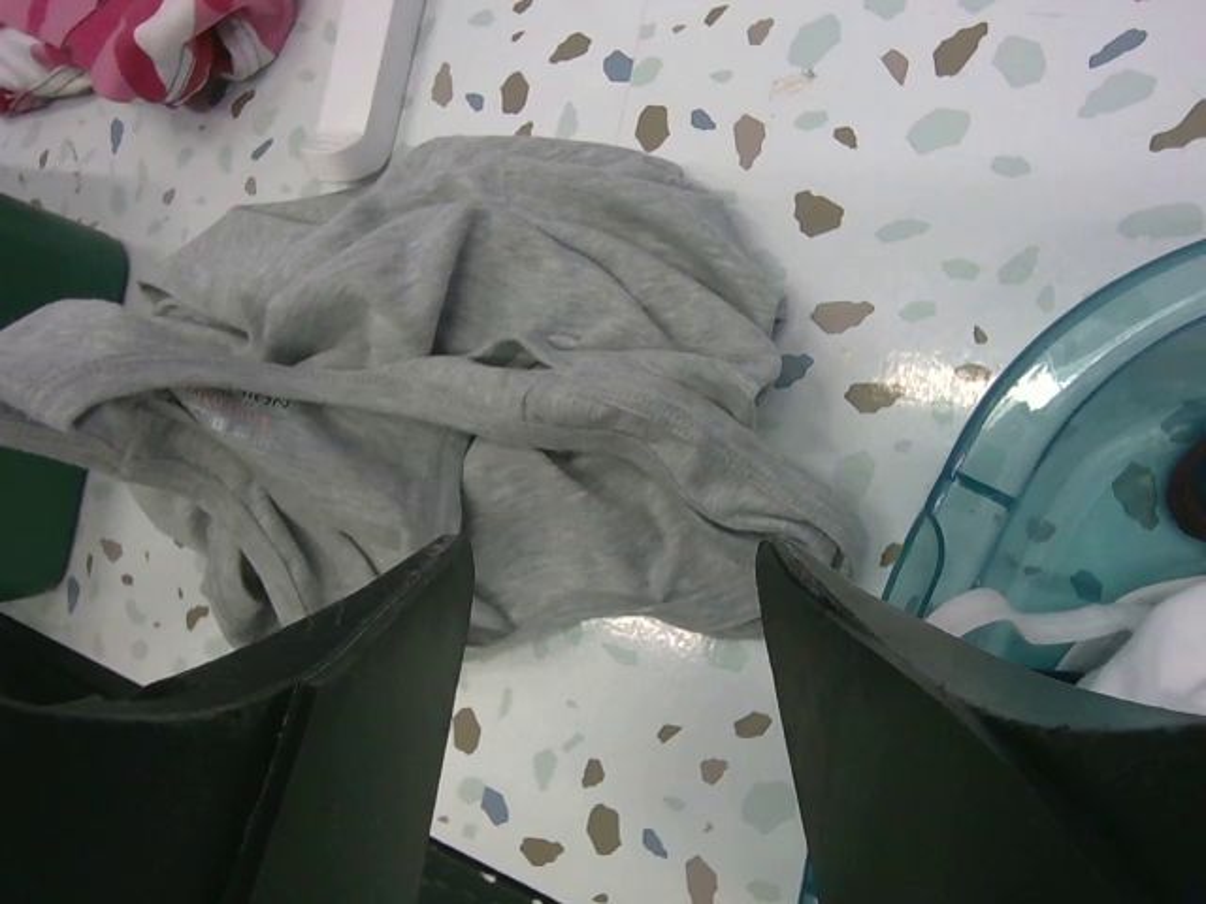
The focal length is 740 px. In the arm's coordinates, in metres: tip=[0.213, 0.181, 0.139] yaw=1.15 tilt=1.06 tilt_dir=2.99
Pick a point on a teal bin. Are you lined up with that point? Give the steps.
Teal bin: at (1056, 490)
Where the gripper would land, going straight down: (770, 553)
Offset right in the image ≈ 0.090 m
Offset up in the image ≈ 0.019 m
Image right, in the arm's axes = (cos(yaw), sin(yaw)) = (cos(1.15), sin(1.15)) = (0.408, 0.913)
Image up, in the arm's axes = (-sin(yaw), cos(yaw)) = (-0.913, 0.408)
Move = offset right × image right + offset up × image up = 0.090 × (0.408, 0.913) + 0.019 × (-0.913, 0.408) = (0.019, 0.090) m
Goal = tip + move = (0.213, 0.181) + (0.019, 0.090) = (0.232, 0.271) m
Distance to move = √(0.019² + 0.090²) = 0.092 m
Lined up (within 0.02 m)? 0.092 ≥ 0.02, so no
